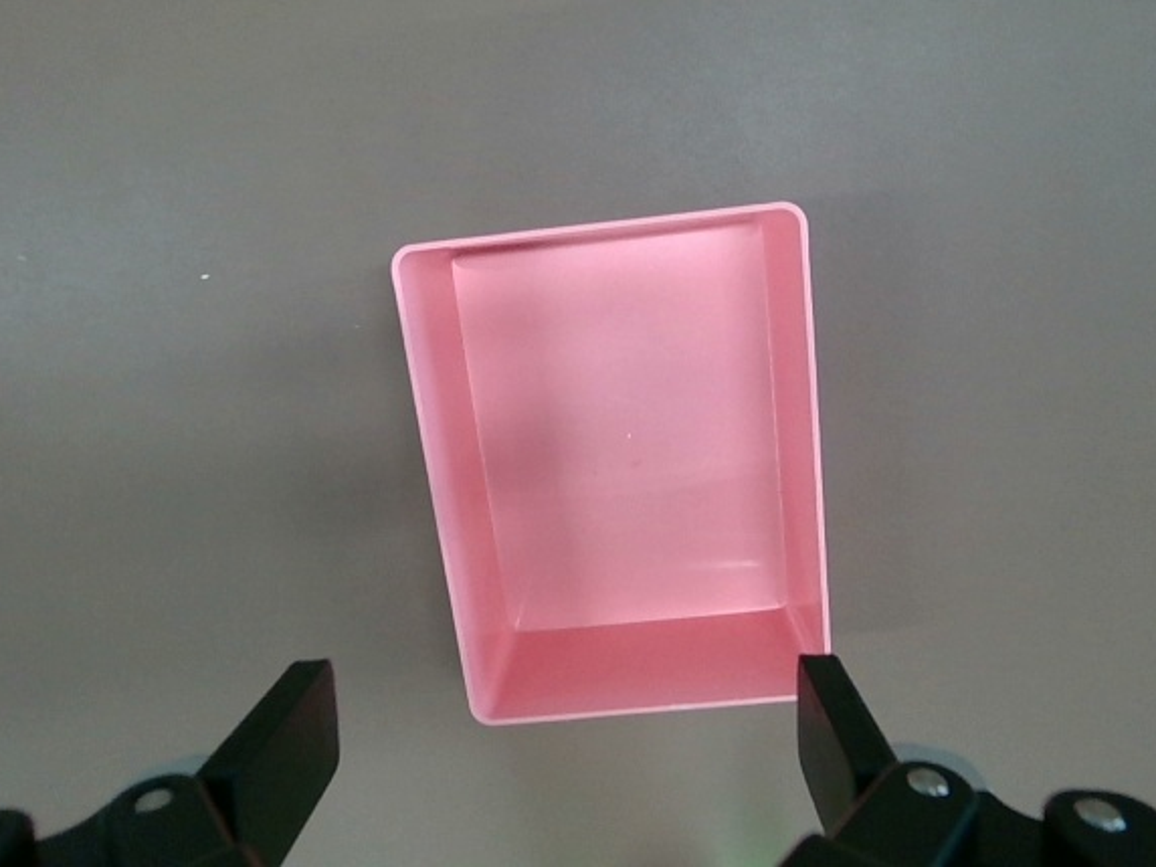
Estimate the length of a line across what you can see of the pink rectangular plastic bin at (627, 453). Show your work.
Physical span ≈ 24.3 cm
Edges: (431, 490), (821, 448)
Apparent span = √((821 − 431)² + (490 − 448)²) = 392 px
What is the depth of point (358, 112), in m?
0.528
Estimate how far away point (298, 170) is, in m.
0.538
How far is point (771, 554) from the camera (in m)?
0.596
